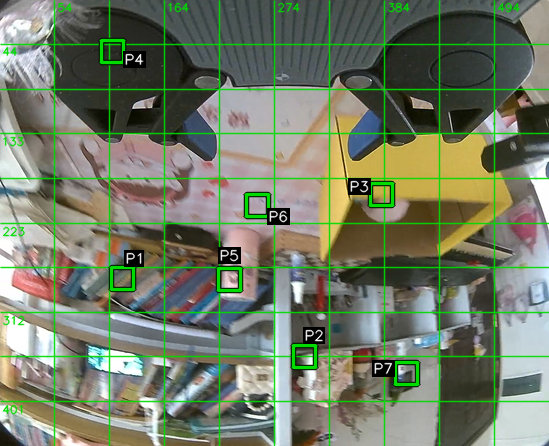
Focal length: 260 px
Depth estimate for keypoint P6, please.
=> 499 mm
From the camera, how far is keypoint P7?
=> 1060 mm
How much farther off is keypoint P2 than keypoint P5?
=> 124 mm
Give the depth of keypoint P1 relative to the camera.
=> 605 mm
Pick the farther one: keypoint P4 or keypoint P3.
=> Keypoint P3
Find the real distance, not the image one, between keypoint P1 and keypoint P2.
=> 570 mm
